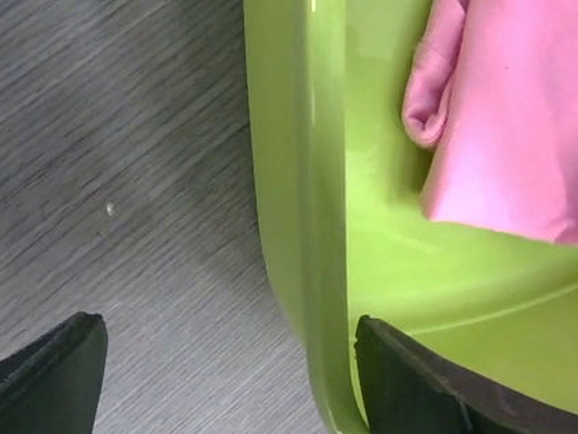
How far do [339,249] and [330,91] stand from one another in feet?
0.108

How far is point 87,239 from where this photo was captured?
6.59 inches

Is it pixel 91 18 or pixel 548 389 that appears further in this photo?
pixel 548 389

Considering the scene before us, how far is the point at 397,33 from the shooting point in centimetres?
20.6

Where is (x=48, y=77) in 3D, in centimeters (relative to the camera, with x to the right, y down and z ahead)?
(-6.9, -4.0, 15.2)

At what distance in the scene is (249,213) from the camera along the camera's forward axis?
194 millimetres

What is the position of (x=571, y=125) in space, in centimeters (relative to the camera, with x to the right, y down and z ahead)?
(11.6, -3.7, 23.5)

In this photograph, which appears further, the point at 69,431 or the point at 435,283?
the point at 435,283

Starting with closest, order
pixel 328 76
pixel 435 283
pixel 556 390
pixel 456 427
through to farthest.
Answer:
pixel 456 427
pixel 328 76
pixel 556 390
pixel 435 283

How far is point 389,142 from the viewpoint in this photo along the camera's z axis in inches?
8.46

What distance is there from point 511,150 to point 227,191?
11.5 cm

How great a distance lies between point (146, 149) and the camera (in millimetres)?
170

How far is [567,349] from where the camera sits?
0.763 feet

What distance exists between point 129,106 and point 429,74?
110 millimetres

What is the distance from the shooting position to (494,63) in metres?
0.206

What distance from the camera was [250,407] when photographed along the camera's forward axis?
0.216 meters

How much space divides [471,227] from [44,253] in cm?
17.7

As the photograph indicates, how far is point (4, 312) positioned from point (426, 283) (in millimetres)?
169

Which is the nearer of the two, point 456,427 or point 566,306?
point 456,427

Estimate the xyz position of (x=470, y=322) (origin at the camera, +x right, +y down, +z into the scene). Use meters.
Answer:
(0.081, 0.047, 0.246)

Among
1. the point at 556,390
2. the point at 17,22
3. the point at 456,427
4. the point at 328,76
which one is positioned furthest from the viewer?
the point at 556,390

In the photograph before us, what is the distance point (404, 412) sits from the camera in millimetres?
106

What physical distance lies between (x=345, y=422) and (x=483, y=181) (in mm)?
125
